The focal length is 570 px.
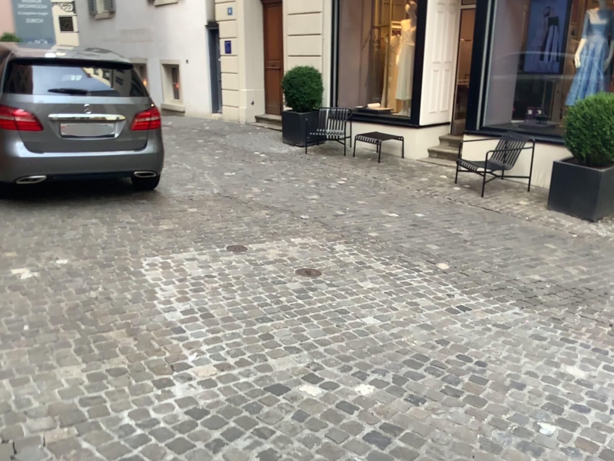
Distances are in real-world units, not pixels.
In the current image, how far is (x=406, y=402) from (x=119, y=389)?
1.32m

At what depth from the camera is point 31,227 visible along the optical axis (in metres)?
4.93

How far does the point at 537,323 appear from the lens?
3930 mm

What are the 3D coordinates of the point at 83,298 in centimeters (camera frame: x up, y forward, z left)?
(-43, 357, 140)

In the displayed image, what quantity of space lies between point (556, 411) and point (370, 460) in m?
1.08

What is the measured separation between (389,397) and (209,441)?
36.1 inches

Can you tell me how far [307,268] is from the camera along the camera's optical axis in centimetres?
454

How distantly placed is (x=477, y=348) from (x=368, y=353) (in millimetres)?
709

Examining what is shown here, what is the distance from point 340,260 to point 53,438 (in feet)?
9.86

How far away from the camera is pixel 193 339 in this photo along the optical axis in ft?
10.3

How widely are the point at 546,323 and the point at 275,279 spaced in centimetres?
191

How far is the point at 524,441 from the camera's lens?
2.49m

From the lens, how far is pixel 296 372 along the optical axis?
2887 millimetres

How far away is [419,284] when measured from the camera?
447cm

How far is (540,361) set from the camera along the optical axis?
3.31 meters

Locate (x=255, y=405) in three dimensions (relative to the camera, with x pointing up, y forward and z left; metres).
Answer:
(-0.78, 2.55, 0.23)

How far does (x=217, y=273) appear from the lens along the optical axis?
13.9 feet

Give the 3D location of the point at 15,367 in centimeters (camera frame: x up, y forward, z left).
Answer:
(-64, 266, 136)
